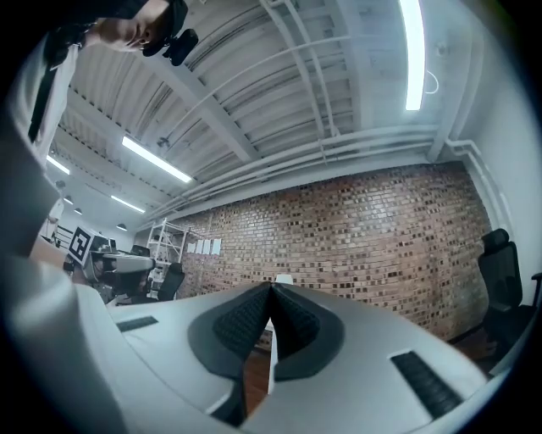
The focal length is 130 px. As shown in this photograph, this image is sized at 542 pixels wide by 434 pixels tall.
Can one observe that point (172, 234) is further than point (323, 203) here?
Yes

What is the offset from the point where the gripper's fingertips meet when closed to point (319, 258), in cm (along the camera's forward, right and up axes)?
(124.7, 54.8, -42.7)

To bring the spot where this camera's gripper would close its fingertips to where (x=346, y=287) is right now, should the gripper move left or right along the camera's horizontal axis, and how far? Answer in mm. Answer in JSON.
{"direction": "right", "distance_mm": 783}

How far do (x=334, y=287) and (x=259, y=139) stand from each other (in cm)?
214.7

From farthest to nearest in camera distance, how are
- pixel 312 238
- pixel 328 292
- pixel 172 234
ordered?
pixel 172 234 → pixel 312 238 → pixel 328 292

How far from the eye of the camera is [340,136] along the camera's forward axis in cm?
122.2

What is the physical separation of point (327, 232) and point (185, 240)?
2953 millimetres

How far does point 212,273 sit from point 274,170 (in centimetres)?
195.6

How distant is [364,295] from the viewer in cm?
99.7

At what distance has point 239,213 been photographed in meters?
2.164

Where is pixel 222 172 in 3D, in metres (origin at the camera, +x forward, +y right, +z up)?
(2.362, -0.984, 0.876)

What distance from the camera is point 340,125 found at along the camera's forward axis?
4.587 ft

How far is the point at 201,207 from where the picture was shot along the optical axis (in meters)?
2.780

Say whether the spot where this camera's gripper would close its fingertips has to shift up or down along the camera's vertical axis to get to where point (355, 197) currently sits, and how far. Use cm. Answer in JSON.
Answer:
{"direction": "up", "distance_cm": 29.6}

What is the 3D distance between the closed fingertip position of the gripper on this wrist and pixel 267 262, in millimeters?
1595

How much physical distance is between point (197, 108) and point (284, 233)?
1.808 meters

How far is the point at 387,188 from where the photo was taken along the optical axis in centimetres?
124.2

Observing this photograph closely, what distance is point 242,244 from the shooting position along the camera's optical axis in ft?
6.165

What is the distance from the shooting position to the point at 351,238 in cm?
127.2

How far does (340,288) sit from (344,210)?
88.8cm

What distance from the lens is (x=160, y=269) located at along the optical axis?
2435 mm

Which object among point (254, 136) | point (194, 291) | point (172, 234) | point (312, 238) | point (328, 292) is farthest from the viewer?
point (172, 234)

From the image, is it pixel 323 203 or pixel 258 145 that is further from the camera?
pixel 258 145

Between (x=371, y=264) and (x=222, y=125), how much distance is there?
2.238m

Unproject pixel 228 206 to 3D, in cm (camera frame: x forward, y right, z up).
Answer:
(236.9, -83.9, 19.6)

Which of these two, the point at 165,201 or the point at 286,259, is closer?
the point at 286,259

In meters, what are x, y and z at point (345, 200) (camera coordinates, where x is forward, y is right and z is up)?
(1.453, 0.924, 0.201)
